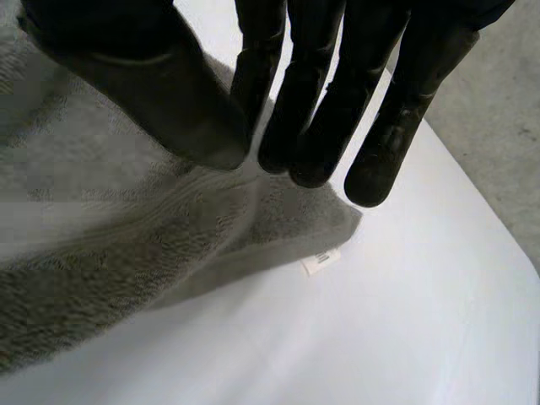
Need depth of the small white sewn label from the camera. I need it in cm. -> 27.6 cm
